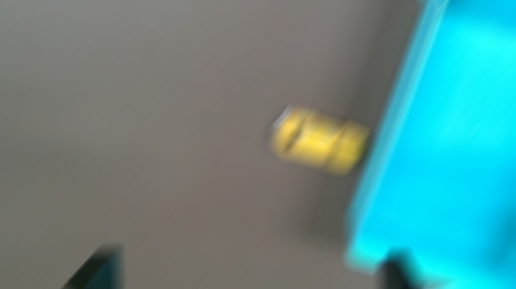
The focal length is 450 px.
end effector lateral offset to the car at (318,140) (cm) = 6 right
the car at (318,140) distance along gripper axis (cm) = 38
